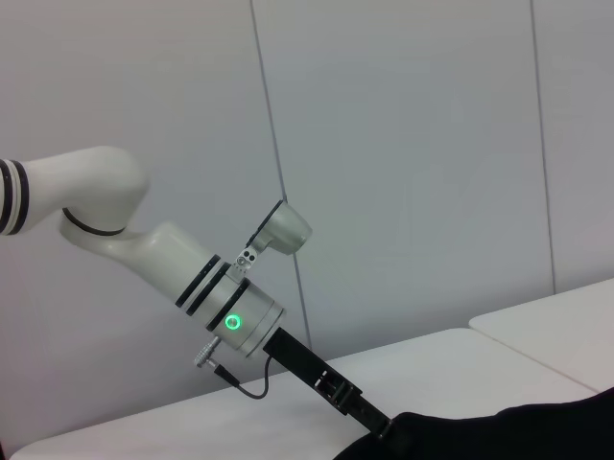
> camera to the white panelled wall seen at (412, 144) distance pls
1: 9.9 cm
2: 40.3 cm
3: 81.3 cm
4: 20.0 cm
3
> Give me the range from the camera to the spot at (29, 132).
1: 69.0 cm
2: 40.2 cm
1
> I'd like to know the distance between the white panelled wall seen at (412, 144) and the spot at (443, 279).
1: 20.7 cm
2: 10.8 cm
1
